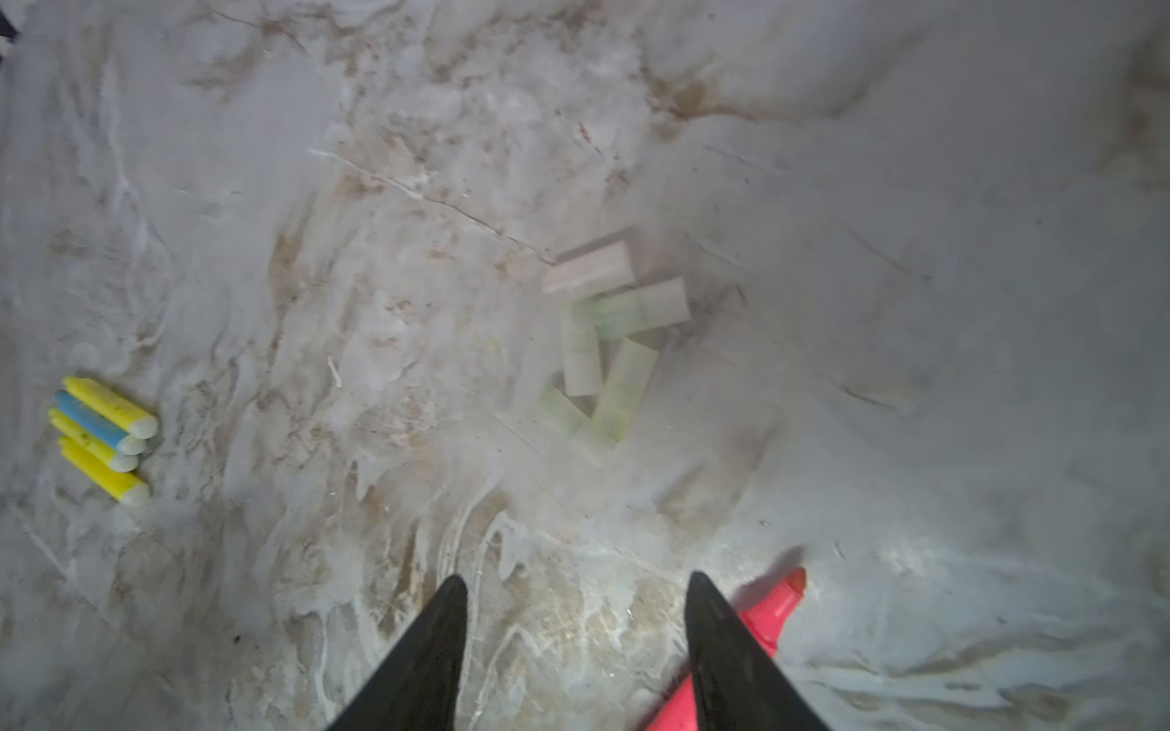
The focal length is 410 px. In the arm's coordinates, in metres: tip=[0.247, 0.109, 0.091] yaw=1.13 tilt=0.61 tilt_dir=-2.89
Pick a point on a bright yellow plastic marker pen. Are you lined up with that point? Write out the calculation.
Bright yellow plastic marker pen: at (131, 417)
Spot straight below the gripper: (650, 493)
Gap right in the image ≈ -0.363 m
Gap up in the image ≈ 0.012 m
Image right, in the arm's axes = (cos(yaw), sin(yaw)) = (cos(1.13), sin(1.13)) = (0.427, 0.904)
Image up, in the arm's axes = (-sin(yaw), cos(yaw)) = (-0.904, 0.427)
Move = gap right · image right + gap up · image up = -0.363 · (0.427, 0.904) + 0.012 · (-0.904, 0.427) = (-0.166, -0.323) m
Goal = tip + move = (0.247, 0.109) + (-0.166, -0.323) = (0.081, -0.214) m
Length of the move = √((-0.166)² + (-0.323)²) = 0.363 m
Lined up (within 0.02 m)? 0.363 ≥ 0.02, so no
